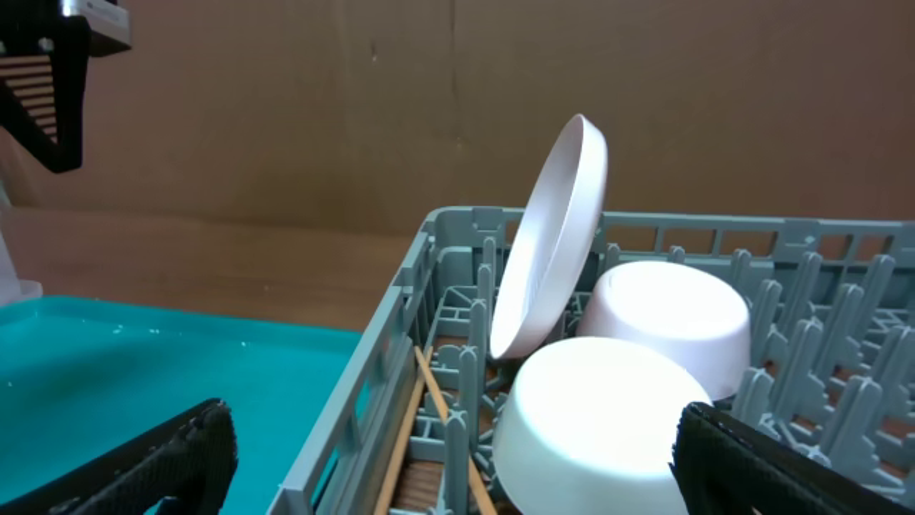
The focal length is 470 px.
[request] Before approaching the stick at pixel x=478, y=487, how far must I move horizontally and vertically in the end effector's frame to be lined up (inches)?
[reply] right: 0.5, then down: 5.5
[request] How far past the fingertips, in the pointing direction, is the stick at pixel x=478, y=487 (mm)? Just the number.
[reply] 98
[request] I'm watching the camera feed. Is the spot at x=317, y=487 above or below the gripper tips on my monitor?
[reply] below
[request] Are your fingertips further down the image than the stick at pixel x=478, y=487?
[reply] no
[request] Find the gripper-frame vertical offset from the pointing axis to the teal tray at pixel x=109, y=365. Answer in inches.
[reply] down: 7.1
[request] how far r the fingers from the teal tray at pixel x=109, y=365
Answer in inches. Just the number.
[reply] 16.9
